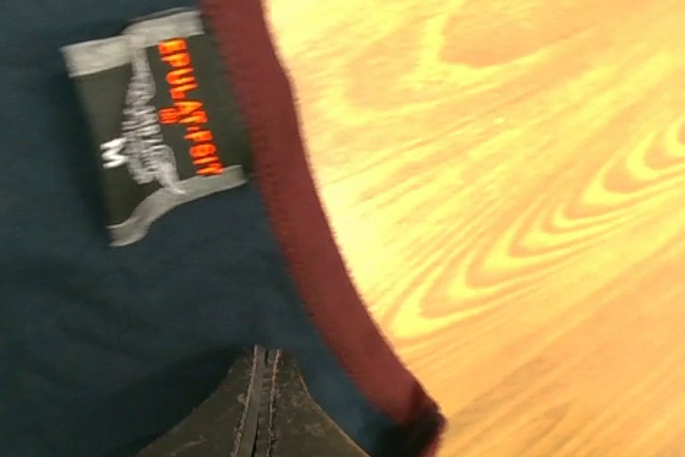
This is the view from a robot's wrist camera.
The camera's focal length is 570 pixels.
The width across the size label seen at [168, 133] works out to 3.4 centimeters.
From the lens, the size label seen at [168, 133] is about 12.9 centimeters away.
